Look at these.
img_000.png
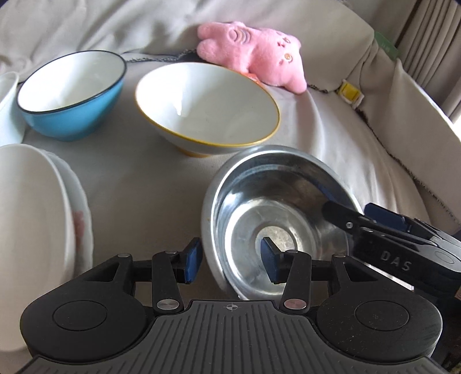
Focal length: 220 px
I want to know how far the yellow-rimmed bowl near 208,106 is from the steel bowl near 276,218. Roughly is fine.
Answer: 0.17m.
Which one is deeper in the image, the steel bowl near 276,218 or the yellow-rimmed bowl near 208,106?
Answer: The yellow-rimmed bowl.
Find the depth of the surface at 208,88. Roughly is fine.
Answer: 0.25m.
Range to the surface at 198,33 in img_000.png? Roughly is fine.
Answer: 0.34m.
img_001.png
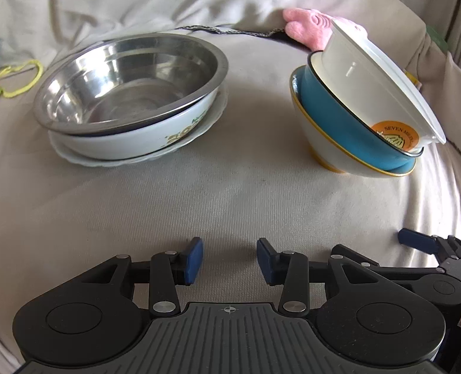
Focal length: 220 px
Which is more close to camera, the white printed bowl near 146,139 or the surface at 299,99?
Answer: The white printed bowl near 146,139.
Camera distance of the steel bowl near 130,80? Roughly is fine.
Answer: 0.21m.
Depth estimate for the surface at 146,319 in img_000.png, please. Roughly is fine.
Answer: 0.05m.
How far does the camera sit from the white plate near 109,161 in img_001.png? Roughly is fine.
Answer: 0.15m.
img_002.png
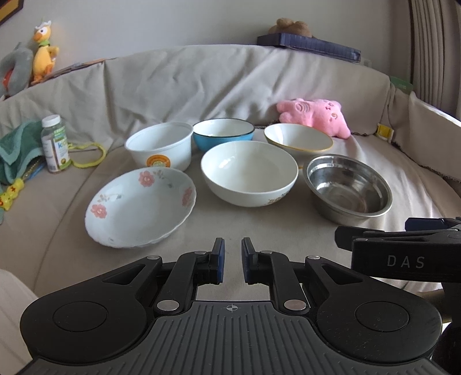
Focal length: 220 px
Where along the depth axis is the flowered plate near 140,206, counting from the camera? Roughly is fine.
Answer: 0.35m.
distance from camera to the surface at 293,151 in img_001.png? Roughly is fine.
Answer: 0.22m.
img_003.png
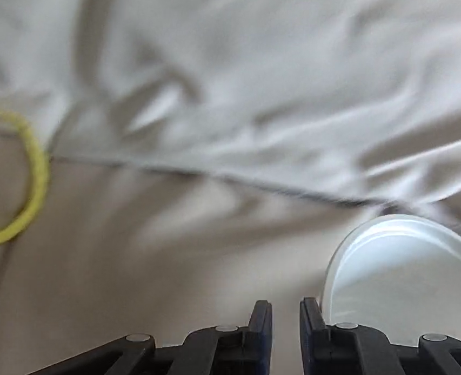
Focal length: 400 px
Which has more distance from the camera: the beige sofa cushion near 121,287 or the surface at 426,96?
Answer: The surface at 426,96.
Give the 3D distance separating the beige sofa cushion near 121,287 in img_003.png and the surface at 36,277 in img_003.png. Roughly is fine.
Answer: 0.06m.
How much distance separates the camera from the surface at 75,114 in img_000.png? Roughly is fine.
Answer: 0.15m.
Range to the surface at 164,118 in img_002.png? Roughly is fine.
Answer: 0.65m.
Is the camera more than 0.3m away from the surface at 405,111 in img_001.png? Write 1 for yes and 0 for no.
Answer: 0
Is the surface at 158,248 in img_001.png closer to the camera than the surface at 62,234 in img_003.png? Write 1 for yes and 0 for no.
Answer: 1
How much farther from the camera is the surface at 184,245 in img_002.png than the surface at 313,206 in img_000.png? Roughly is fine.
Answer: 0.12m.
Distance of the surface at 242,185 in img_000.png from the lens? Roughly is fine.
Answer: 0.17m.
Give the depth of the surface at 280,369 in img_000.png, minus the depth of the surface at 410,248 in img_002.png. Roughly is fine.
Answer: -0.04m.
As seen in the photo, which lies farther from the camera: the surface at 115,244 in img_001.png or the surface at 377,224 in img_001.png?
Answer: The surface at 377,224 in img_001.png.
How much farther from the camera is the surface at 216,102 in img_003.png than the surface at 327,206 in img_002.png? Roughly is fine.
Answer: 0.10m.
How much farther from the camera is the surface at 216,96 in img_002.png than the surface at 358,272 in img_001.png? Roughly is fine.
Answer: 0.56m.
